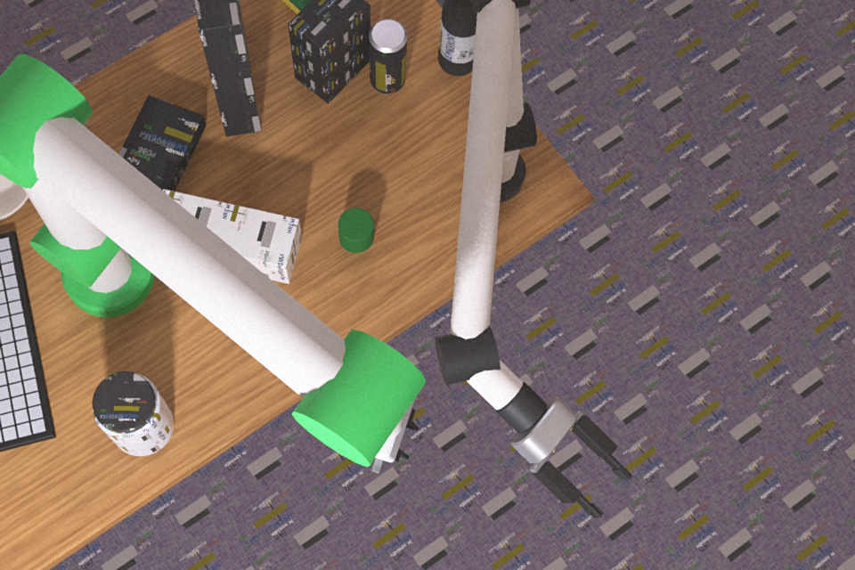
how far away is the can @ (x=387, y=56) from the camera in this shot
=> 1.83 m.
Would you say the surface at (x=254, y=379) lies more than 0.92 m from where the camera is? Answer yes or no.
=> Yes.
closer one? the cylinder @ (x=356, y=230) / the surface at (x=814, y=464)
=> The cylinder @ (x=356, y=230).
What distance separates the box @ (x=329, y=44) from the can @ (x=387, y=56)?
=> 0.09 m.
i need the depth for the box @ (x=329, y=44)
=> 1.79 m.
Checking: how far is the cylinder @ (x=356, y=230) from the surface at (x=174, y=362)?
=> 0.31 m.
The surface at (x=567, y=410) — depth?
=> 1.57 m.
Report the depth value at the surface at (x=312, y=90).
=> 1.93 m.
